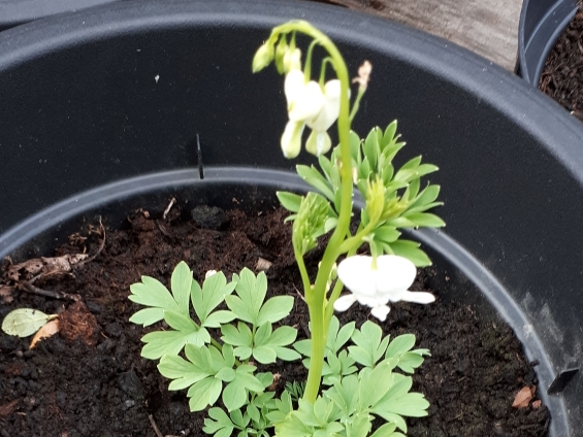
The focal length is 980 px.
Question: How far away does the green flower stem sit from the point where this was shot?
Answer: ~0.348 m

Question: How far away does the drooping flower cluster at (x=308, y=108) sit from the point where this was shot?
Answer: ~0.319 m

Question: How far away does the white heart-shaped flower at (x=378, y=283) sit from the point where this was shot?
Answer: ~0.346 m

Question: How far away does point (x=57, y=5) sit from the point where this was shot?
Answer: ~0.512 m

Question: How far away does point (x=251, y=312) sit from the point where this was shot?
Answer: ~0.452 m

